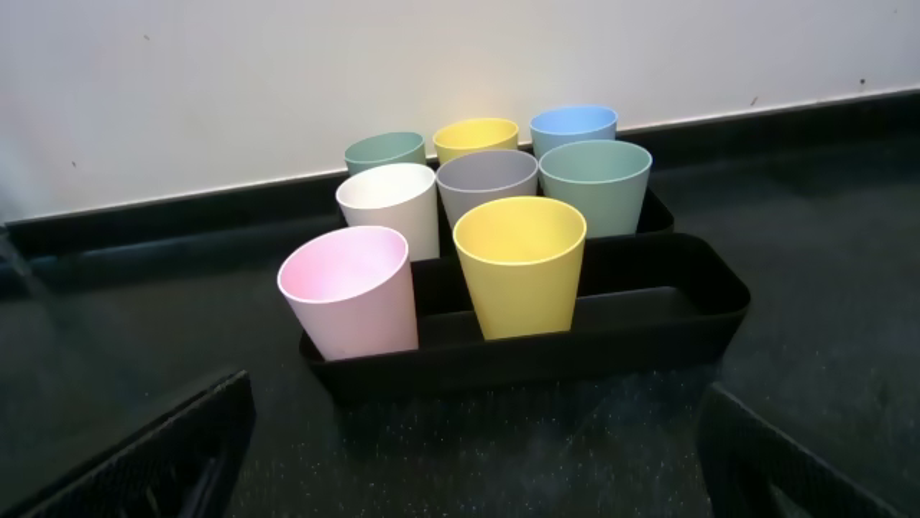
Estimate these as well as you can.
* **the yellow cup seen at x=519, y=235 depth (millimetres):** 322
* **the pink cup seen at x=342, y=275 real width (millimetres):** 71
